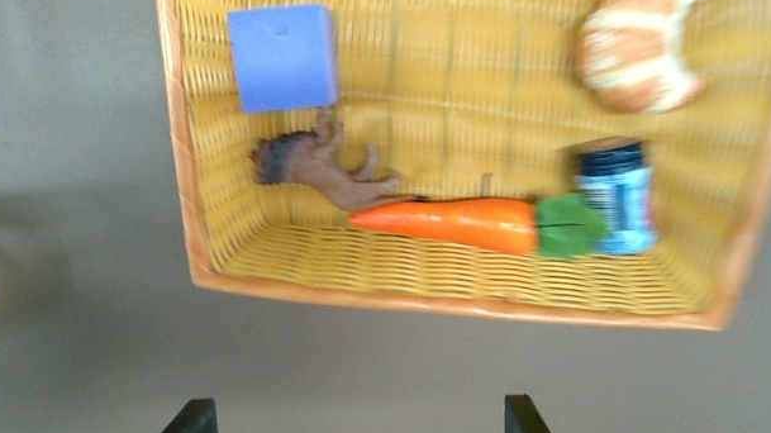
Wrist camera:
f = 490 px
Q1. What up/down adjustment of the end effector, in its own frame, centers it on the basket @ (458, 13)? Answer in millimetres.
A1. You'd move 189 millimetres up.

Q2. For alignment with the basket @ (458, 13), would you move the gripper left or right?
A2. From what I can see, right.

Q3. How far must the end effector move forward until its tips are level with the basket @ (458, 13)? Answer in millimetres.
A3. About 210 millimetres, forward only.

